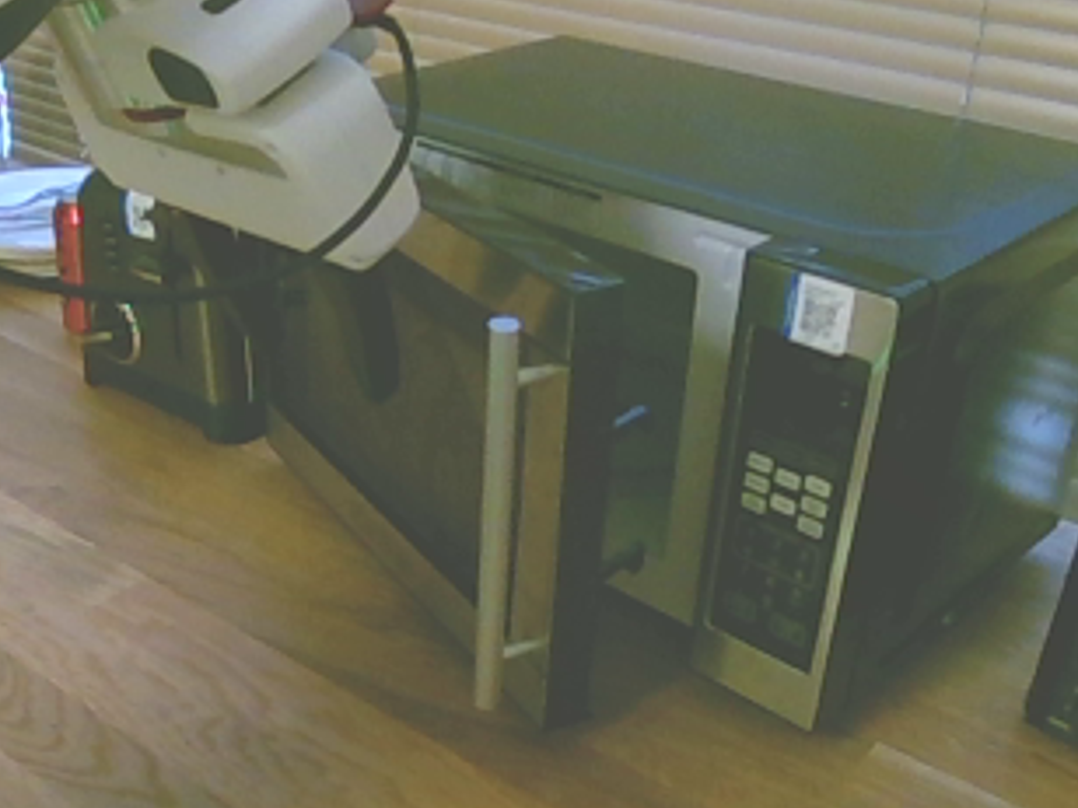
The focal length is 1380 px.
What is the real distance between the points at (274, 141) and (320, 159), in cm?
1.8
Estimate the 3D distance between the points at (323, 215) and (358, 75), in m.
0.05
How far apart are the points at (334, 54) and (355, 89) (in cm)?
1.6
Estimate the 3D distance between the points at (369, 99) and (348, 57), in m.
0.02
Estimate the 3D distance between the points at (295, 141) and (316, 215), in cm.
4.1
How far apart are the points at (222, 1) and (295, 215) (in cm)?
8.6
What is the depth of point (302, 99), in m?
0.50
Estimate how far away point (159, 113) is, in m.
0.55
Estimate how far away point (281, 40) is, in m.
0.49
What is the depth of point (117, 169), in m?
0.65
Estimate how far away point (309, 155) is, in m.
0.50
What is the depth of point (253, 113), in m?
0.50
